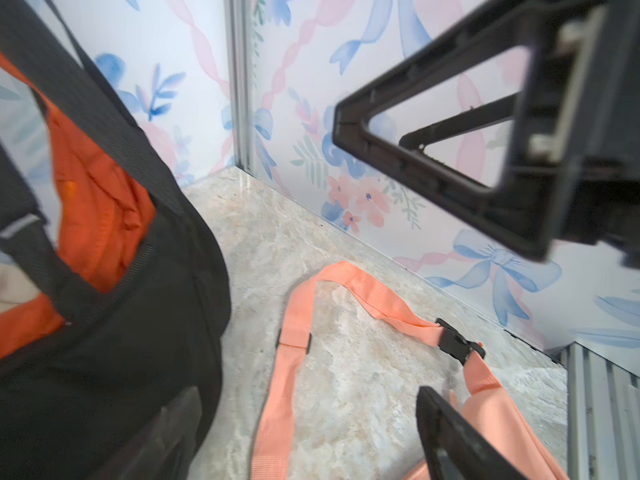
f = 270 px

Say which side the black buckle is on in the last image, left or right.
right
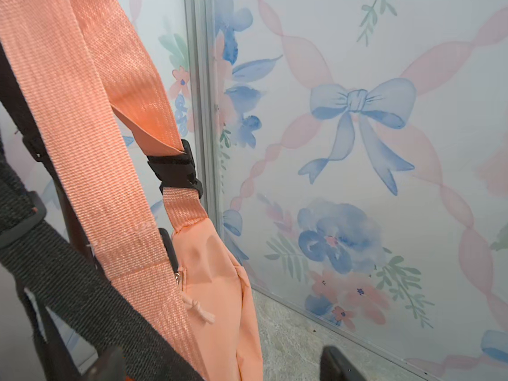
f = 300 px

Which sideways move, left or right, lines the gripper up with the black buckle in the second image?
left
